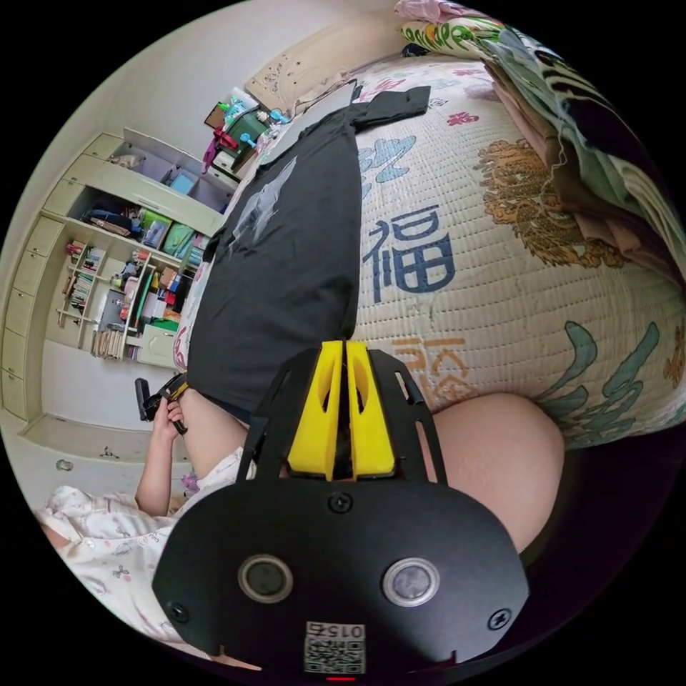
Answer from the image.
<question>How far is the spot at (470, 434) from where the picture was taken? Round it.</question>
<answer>Estimated at 13 cm.</answer>
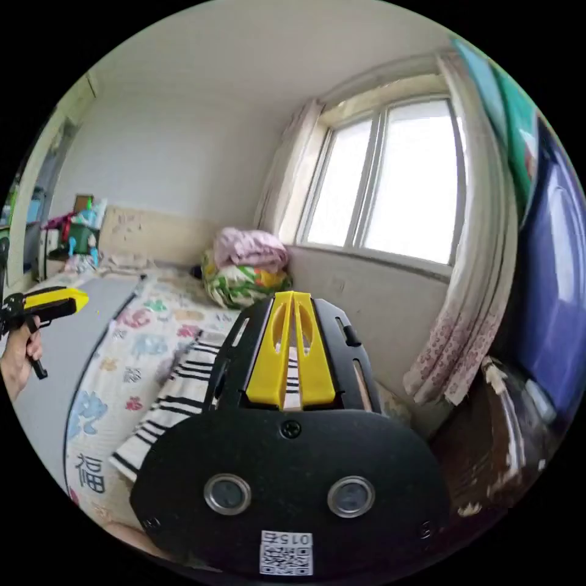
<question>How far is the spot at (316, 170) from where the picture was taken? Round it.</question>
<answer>Estimated at 221 cm.</answer>
